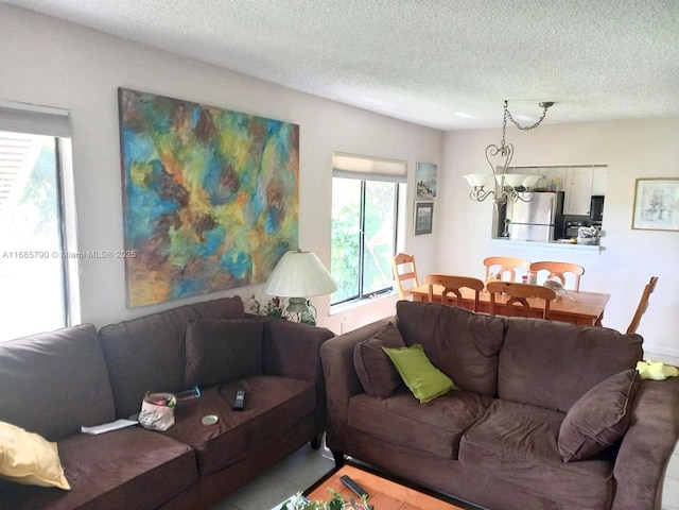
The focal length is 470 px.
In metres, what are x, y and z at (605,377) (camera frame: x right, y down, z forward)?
(1.38, 0.64, 2.46)

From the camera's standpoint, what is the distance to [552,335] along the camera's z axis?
268 centimetres

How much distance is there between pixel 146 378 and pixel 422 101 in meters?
3.05

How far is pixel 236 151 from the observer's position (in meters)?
3.24

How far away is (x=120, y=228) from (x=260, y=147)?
1.19 metres

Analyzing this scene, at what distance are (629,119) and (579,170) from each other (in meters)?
0.76

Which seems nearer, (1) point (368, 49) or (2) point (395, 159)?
(1) point (368, 49)

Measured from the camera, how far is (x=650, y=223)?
4.80 metres

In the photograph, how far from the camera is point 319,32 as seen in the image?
236cm

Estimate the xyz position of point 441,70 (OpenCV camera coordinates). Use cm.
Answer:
(66, -118, 303)

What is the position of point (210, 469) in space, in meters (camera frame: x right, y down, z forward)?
(-0.59, 0.98, 2.17)

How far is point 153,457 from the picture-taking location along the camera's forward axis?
1.99m

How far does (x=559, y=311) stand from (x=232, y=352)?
2.34 meters

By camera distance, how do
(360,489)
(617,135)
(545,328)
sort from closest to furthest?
(360,489) → (545,328) → (617,135)

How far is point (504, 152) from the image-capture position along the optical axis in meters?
4.09

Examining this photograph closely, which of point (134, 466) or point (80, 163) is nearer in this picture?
point (134, 466)

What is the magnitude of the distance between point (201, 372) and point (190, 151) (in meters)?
1.34

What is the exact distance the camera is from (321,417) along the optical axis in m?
2.91

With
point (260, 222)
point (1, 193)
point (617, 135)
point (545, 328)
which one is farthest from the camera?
point (617, 135)

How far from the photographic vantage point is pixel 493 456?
7.26 ft

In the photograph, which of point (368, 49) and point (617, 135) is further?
point (617, 135)

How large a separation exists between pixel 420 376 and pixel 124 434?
5.09 feet

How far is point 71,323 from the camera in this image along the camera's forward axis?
256cm
